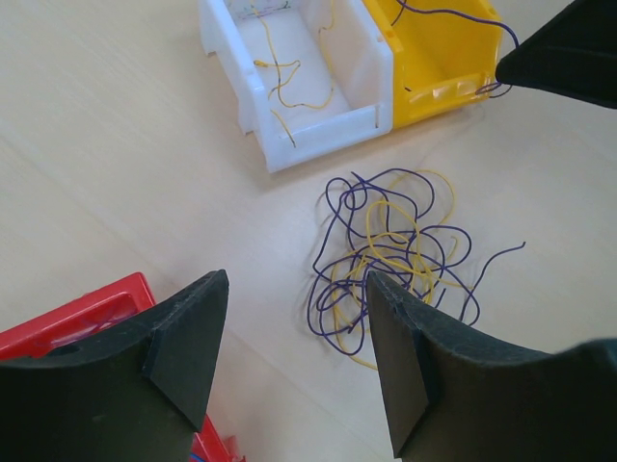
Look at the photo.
Q1. To drag the yellow bin at (444, 52) toward the centre of the photo, which way should it be pulled, right or left?
A1. left

Q2. Taking x to grow rightward, would the offset dx = x_centre - x_object for the yellow bin at (444, 52) be positive or negative?
A2. negative

